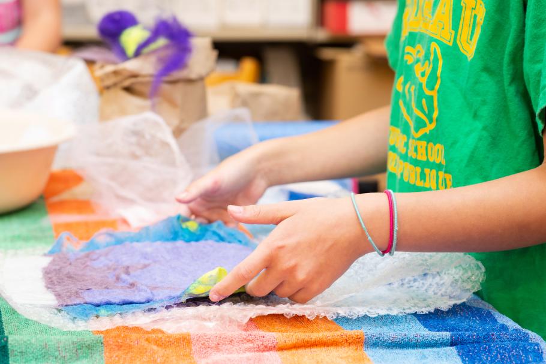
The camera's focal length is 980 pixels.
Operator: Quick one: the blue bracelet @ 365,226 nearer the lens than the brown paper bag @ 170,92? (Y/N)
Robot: Y
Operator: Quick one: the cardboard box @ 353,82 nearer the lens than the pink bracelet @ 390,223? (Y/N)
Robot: N
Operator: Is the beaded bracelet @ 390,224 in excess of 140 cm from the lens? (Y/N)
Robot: N
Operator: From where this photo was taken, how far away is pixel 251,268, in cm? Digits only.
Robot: 83.3
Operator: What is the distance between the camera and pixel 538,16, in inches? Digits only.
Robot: 32.2
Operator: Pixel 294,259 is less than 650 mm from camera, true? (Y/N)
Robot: N
